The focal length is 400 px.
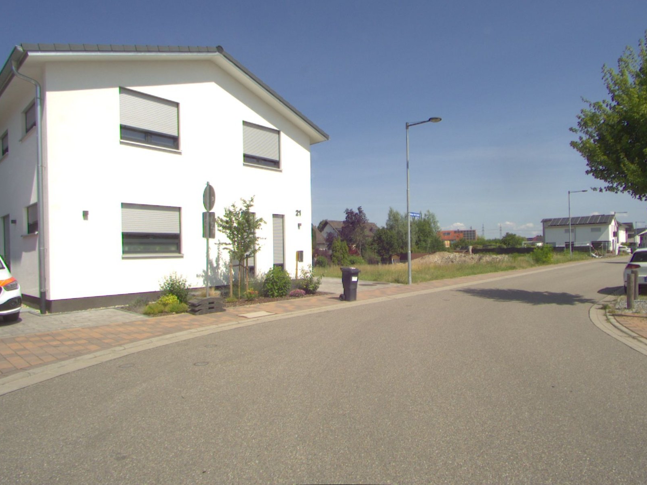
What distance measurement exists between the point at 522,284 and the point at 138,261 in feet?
47.7

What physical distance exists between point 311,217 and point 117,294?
762cm

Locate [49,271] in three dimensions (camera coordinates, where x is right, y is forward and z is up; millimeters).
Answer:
(-6649, 9893, -683)

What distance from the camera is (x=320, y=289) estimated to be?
14.3 metres

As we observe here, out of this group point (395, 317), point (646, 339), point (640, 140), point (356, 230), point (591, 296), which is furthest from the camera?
point (356, 230)

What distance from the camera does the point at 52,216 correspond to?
984cm

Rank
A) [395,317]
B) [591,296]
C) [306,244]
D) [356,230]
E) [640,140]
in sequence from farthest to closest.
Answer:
1. [356,230]
2. [306,244]
3. [591,296]
4. [640,140]
5. [395,317]

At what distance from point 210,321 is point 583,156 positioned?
37.2ft

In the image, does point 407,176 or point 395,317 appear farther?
point 407,176

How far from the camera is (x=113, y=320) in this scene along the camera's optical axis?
854cm

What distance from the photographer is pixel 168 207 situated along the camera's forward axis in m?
12.0

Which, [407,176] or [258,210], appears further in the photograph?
[407,176]

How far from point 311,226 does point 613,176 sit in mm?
10051

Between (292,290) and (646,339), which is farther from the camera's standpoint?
(292,290)

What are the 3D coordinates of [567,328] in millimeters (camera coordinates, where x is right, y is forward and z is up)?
(4843, 7671, -1647)

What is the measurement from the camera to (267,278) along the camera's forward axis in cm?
1244

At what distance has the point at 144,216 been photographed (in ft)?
37.6

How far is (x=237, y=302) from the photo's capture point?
11.1 metres

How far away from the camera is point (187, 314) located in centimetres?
924

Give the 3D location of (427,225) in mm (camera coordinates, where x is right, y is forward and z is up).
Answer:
(19737, 74935, 3114)

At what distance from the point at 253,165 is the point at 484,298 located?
8.84m

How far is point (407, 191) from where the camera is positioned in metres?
16.3

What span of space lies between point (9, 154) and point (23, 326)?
7.96 metres
